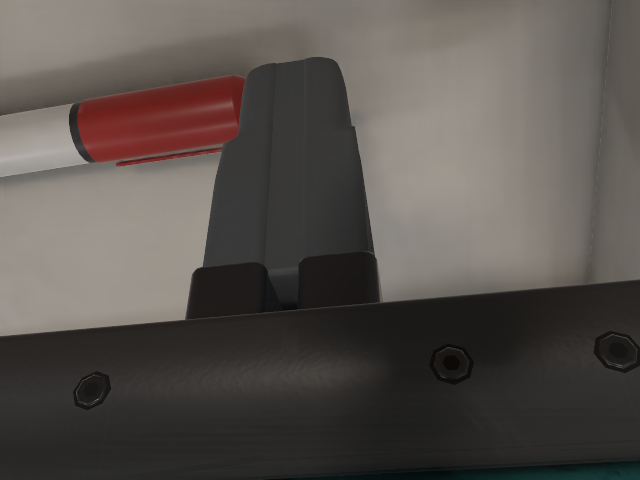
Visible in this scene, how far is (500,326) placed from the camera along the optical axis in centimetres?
6.4

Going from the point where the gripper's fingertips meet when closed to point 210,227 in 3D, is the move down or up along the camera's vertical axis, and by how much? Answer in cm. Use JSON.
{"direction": "down", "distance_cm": 2.4}

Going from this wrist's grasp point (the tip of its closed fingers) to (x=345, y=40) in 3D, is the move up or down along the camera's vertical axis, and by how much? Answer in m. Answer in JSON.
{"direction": "up", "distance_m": 0.029}

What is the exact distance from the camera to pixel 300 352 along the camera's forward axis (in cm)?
6.7

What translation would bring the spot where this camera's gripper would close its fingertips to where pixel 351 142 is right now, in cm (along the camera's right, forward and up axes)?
(0.8, -3.3, -0.9)

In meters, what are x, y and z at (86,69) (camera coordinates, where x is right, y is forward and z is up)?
(-0.066, 0.158, 0.049)

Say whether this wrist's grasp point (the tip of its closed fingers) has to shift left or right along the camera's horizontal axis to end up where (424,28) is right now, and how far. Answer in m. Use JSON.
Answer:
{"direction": "right", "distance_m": 0.031}

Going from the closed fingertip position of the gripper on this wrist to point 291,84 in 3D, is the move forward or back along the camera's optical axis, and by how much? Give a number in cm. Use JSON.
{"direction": "back", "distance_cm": 2.0}

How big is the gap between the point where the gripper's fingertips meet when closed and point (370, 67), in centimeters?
4.0

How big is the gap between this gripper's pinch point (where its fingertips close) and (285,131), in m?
0.029

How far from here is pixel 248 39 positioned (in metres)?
0.154

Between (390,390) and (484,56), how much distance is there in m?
0.121

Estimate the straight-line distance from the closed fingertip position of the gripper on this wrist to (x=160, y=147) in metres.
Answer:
0.047

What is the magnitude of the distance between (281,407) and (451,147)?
123mm

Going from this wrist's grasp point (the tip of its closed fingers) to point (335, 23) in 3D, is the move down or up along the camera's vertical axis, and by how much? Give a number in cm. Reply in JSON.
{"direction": "up", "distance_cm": 3.3}

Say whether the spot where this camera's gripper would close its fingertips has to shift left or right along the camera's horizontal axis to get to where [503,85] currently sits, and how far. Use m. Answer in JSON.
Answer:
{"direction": "right", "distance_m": 0.055}

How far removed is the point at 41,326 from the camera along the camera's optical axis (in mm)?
205

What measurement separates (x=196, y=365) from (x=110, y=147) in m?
0.102

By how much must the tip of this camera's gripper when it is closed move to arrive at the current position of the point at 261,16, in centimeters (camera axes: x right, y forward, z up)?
(-1.3, 2.2, 3.5)

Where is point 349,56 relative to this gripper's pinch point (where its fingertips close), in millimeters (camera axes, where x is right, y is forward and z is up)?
(11, 27, 25)
